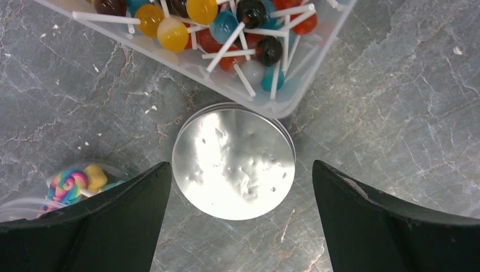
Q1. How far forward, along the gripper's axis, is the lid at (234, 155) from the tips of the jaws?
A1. 0.007 meters

